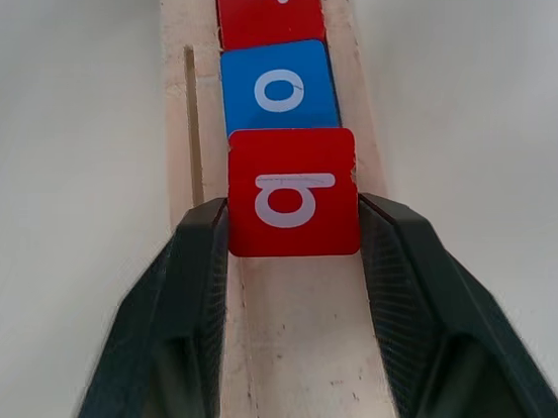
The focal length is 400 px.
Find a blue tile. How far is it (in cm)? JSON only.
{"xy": [277, 86], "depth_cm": 11.2}
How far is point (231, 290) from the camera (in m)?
0.105
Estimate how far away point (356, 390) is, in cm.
9.4
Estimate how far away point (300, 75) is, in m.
0.112
